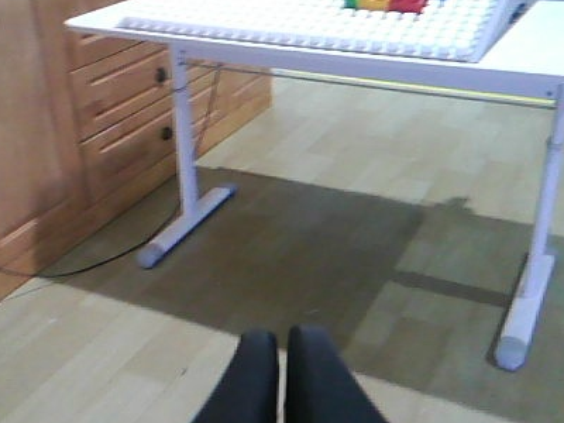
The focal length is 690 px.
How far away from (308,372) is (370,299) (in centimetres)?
163.1

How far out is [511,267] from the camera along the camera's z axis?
1808 mm

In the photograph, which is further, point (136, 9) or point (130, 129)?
point (130, 129)

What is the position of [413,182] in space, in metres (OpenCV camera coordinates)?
(0.431, -0.094, 2.278)

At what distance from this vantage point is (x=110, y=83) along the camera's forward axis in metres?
1.951

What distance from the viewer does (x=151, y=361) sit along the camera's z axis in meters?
1.519

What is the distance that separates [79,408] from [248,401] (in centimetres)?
142.4

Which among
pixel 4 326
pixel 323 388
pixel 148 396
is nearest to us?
pixel 323 388

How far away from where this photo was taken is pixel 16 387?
1.466 meters

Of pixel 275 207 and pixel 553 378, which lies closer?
pixel 553 378

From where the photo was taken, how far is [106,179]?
2025 millimetres

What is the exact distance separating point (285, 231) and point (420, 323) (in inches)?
21.22

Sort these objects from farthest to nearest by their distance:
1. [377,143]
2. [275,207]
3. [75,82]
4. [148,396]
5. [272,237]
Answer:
[377,143] > [275,207] > [272,237] > [75,82] > [148,396]

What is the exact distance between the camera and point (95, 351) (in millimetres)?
1557

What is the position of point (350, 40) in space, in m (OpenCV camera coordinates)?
(0.126, -0.316, 1.279)

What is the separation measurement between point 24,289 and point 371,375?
0.905m

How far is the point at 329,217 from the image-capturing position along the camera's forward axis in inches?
81.55

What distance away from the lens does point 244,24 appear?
1.379 meters

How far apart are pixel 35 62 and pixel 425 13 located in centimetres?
94.2

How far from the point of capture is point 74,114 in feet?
6.044

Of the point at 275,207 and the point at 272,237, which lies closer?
the point at 272,237

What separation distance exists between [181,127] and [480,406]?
40.54 inches

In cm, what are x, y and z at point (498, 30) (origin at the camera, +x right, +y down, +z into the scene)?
(41.0, -34.4, 132.1)
